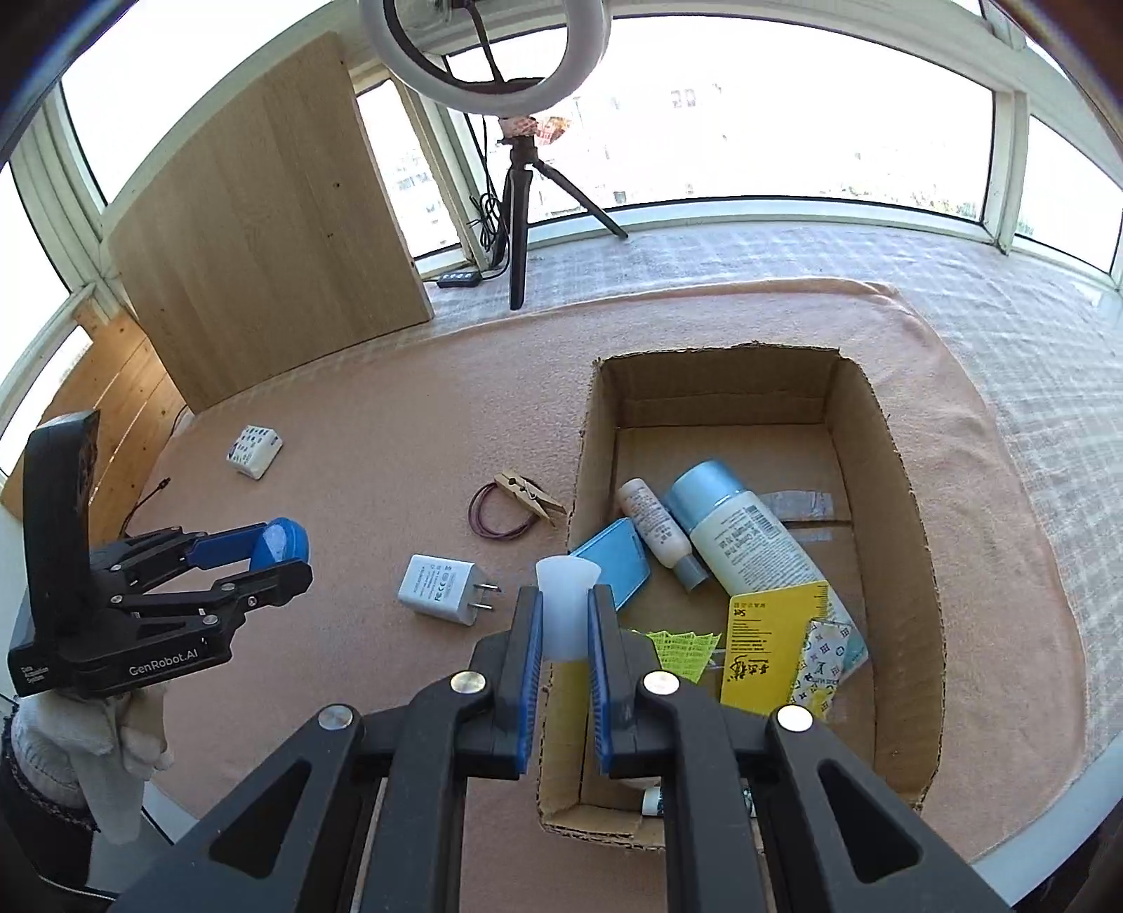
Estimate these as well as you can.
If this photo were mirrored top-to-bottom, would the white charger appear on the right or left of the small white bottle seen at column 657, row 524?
Left.
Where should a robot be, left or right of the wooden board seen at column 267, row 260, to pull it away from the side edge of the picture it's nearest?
Right.
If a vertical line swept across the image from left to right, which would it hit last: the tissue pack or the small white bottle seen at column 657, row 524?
The small white bottle.
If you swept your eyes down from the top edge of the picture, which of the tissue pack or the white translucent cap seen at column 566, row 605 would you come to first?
The tissue pack.
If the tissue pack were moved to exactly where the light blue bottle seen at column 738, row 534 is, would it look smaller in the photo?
No.
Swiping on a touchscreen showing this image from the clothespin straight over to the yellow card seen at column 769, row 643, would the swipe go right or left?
Right.
